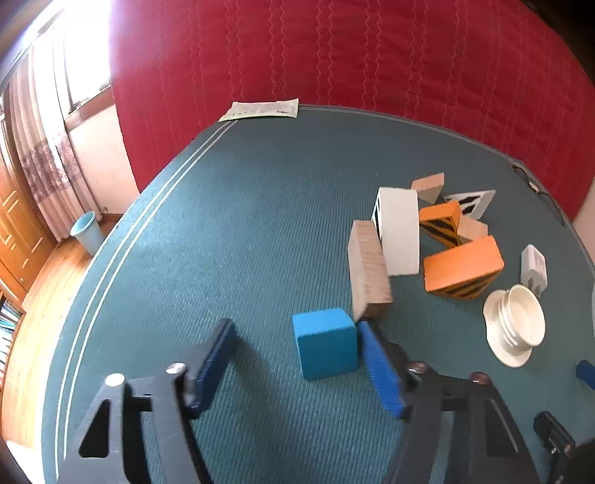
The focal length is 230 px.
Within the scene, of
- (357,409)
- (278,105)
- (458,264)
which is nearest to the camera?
(357,409)

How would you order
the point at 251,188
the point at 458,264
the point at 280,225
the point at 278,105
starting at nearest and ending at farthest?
the point at 458,264 → the point at 280,225 → the point at 251,188 → the point at 278,105

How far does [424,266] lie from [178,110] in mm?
645

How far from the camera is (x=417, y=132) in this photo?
336 mm

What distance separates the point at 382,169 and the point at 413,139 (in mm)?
156

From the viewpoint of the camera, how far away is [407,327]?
0.125m

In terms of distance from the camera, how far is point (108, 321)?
0.124 m

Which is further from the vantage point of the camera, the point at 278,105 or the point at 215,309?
the point at 278,105

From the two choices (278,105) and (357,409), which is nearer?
(357,409)

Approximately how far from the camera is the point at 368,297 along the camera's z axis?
10.5 cm

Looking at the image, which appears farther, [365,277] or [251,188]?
[251,188]

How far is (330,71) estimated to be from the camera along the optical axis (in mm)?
360

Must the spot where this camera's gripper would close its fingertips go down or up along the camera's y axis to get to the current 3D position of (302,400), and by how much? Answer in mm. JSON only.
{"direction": "down", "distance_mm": 36}

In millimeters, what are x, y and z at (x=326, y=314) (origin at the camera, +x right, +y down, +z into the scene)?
(14, 27, 116)

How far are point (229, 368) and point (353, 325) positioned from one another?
0.070 m

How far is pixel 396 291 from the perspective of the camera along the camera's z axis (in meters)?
0.141

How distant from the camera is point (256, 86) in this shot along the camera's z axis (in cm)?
40.3

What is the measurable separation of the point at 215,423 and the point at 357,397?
0.075 meters

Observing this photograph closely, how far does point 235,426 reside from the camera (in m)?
0.092

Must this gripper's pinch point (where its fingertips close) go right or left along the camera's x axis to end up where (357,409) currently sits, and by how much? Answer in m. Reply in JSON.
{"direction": "right", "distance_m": 0.030}

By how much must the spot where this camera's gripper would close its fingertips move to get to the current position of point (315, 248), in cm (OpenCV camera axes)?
(1.2, -4.4, 3.3)

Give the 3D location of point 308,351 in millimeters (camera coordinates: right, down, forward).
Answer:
(4, 43, 104)

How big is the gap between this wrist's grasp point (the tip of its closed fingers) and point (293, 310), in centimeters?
0.8

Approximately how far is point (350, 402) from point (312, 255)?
3.89 inches

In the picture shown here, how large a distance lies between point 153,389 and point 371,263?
0.375 feet

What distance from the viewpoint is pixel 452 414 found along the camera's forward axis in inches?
3.45

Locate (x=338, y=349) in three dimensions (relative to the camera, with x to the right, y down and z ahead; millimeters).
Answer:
(19, 43, 106)
